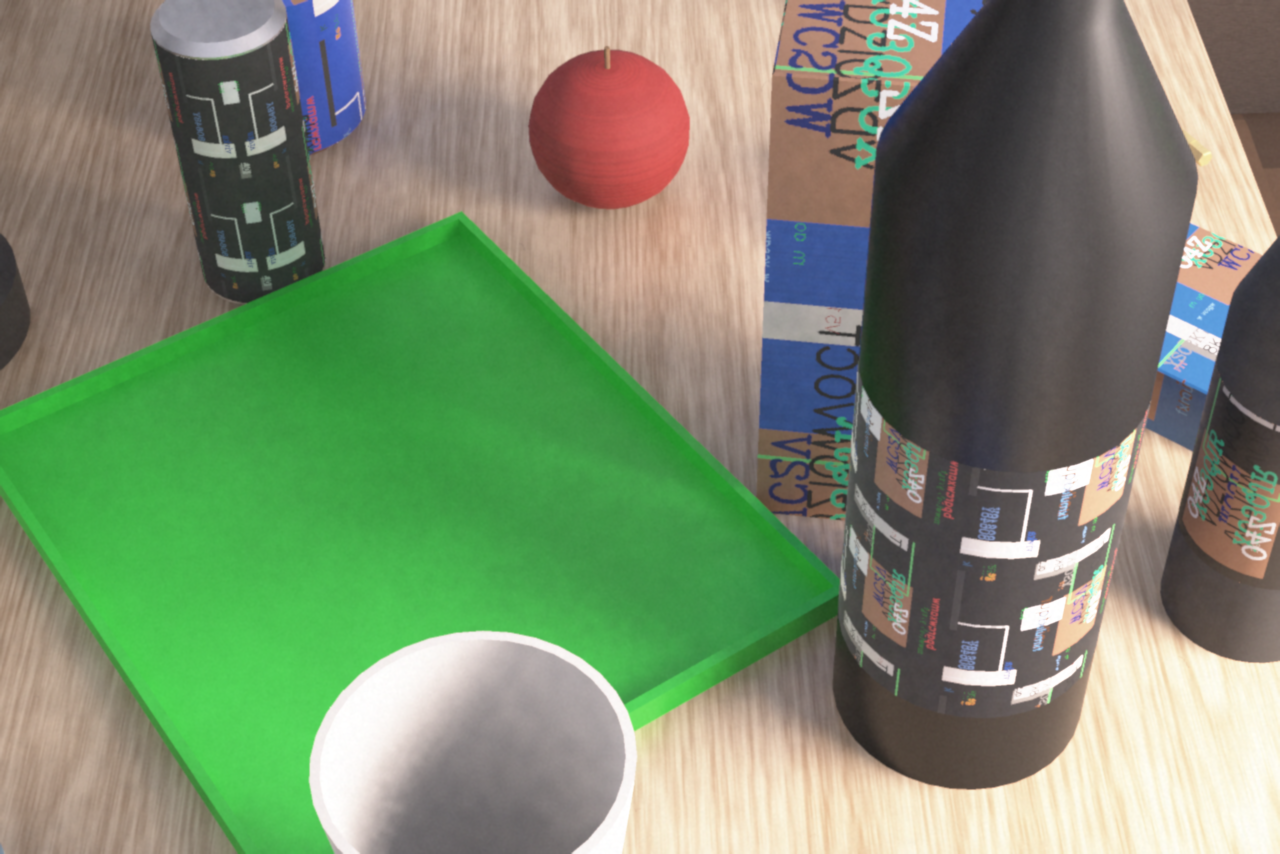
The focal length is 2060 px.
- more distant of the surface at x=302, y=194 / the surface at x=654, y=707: surface at x=302, y=194
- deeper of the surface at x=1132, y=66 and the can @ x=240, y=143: can @ x=240, y=143
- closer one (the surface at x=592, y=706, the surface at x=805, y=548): surface at x=592, y=706
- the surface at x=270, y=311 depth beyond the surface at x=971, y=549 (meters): 0.255
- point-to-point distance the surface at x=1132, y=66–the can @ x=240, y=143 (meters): 0.406
